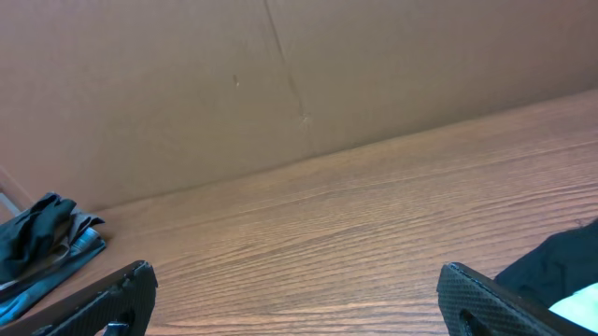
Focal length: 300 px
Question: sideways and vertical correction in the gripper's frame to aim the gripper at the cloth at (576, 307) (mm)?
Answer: The alignment correction needed for the cloth at (576, 307) in the gripper's own frame is 202 millimetres right and 113 millimetres down.

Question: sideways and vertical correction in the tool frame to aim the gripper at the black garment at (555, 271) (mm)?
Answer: The sideways and vertical offset from the gripper's axis to the black garment at (555, 271) is 214 millimetres right and 111 millimetres down.

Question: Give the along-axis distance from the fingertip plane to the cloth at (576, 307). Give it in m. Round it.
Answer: Still 0.09 metres.

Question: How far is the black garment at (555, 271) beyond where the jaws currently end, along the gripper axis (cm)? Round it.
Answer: The black garment at (555, 271) is 12 centimetres ahead.

